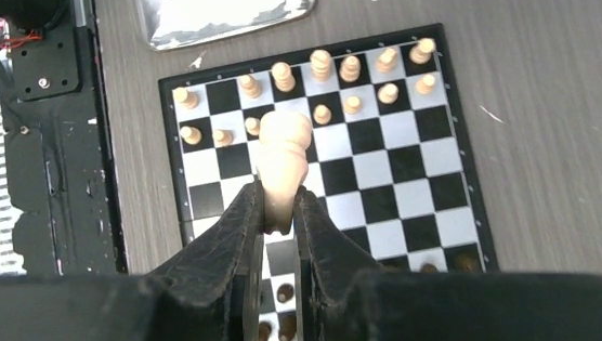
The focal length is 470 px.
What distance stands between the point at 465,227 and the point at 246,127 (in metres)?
0.218

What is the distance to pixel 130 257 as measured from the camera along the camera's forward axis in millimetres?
461

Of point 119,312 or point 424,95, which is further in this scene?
point 424,95

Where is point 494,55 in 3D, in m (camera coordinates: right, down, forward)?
(0.187, -0.112, 0.452)

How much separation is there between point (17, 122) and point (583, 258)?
564mm

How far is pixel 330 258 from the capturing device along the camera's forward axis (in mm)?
89

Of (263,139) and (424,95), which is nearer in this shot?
(263,139)

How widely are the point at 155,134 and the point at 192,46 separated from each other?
0.319 feet

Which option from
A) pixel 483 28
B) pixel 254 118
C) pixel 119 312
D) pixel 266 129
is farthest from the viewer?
pixel 483 28

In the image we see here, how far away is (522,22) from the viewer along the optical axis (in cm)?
45.2

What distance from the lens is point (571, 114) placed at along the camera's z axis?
0.445 m

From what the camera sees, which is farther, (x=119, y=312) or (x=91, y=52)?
(x=91, y=52)

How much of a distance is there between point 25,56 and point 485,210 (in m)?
0.478

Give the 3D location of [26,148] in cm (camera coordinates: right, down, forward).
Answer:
(-28.1, -2.2, 46.7)

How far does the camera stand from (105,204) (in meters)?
0.464

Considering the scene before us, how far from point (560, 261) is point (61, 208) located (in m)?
0.482

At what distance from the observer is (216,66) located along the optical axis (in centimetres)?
46.7

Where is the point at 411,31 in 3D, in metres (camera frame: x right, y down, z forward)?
(0.106, -0.132, 0.442)

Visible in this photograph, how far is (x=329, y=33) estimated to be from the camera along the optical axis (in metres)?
0.463

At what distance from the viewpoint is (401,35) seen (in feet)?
1.449

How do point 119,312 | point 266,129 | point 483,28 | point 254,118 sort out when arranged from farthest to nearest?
point 483,28
point 254,118
point 266,129
point 119,312

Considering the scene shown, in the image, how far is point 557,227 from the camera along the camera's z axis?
0.440 metres
